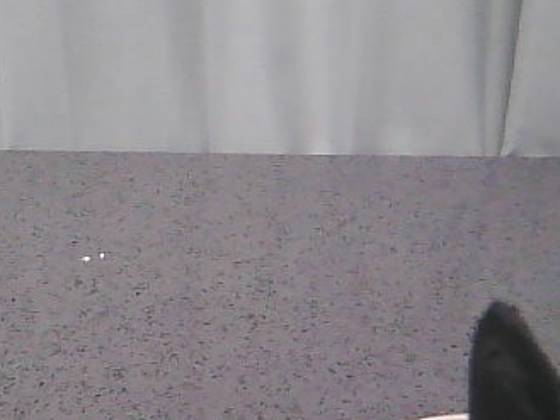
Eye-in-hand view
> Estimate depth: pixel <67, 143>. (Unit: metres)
Around 0.743 metres.
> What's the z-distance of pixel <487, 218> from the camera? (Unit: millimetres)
Around 657 millimetres.
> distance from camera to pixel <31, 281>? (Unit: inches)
Around 22.1 inches.
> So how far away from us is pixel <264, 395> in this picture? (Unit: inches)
Around 18.5 inches.
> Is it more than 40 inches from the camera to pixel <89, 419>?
No.
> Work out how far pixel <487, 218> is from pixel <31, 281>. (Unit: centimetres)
Around 34.6 centimetres.
